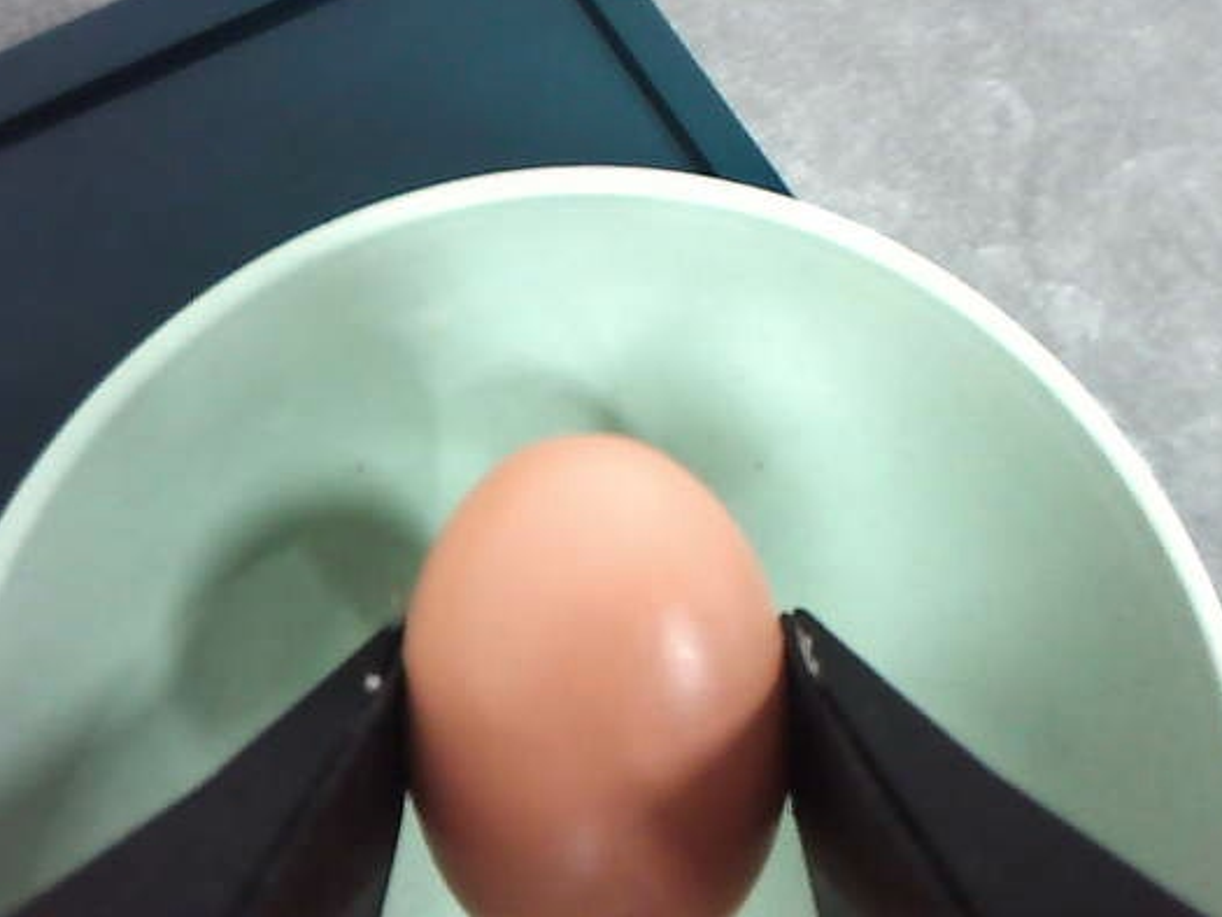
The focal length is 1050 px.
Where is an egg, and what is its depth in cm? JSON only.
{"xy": [594, 643], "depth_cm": 9.6}
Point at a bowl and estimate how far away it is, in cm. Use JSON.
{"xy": [238, 503], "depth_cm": 13.4}
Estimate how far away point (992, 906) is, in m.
0.072
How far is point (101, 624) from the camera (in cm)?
12.0
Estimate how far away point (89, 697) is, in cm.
12.0
